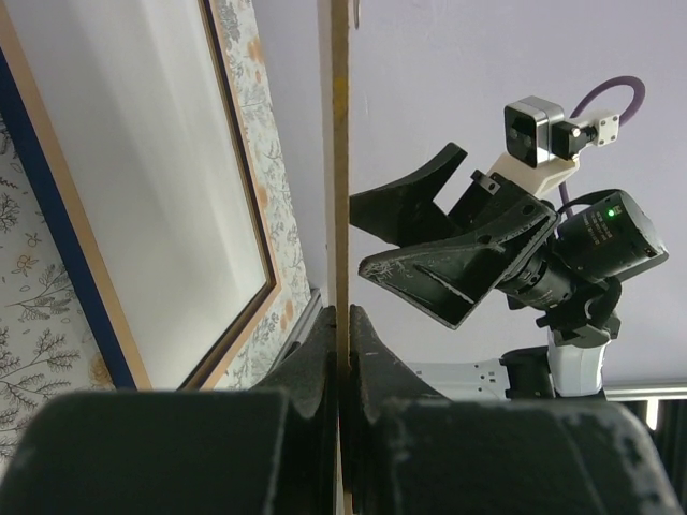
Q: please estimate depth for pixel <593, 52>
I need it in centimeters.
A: 70.4 centimeters
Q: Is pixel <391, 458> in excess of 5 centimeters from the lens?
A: no
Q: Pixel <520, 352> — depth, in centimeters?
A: 60.4 centimeters
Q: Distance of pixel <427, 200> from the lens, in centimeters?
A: 36.3 centimeters
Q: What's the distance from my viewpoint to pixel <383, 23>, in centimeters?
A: 74.3 centimeters
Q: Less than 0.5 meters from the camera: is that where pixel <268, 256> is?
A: no
